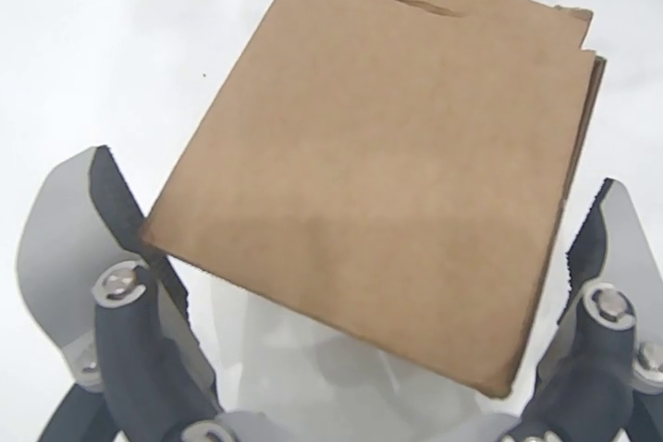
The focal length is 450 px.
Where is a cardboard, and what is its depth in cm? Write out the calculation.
Pixel: (377, 169)
Opposite edges: (232, 70), (560, 213)
Size in pixels = sqrt((560 - 232)^2 + (213 - 70)^2) = 358 px
True size: about 8.4 cm
Depth = focal length * true size / size in pixels = 450 * 8.4 / 358 = 10.6 cm
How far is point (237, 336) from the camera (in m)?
0.158
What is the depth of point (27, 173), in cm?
18.7
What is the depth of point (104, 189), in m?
0.091
